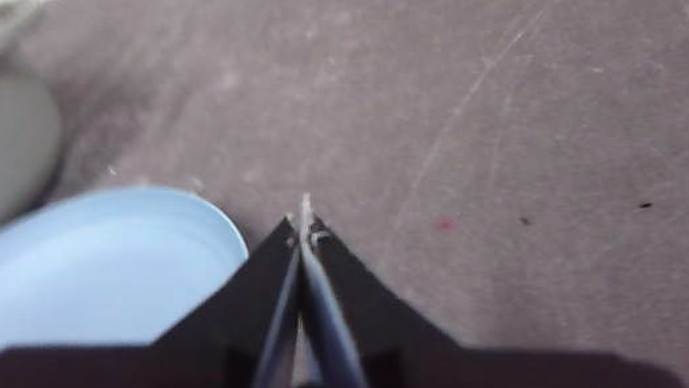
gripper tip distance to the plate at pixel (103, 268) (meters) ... 0.226
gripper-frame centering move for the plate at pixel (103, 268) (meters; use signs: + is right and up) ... [-0.107, -0.123]
